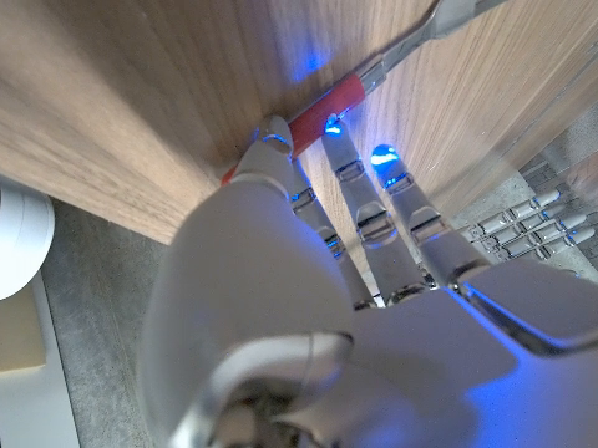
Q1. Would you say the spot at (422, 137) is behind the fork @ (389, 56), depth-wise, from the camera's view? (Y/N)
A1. Y

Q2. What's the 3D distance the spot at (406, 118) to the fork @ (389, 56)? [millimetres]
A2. 52 millimetres

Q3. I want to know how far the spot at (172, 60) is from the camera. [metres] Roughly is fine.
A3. 0.08 metres

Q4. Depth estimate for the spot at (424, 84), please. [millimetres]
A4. 146 millimetres

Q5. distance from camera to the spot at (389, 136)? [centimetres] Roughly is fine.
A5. 17 centimetres

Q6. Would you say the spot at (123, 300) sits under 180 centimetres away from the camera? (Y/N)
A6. Y

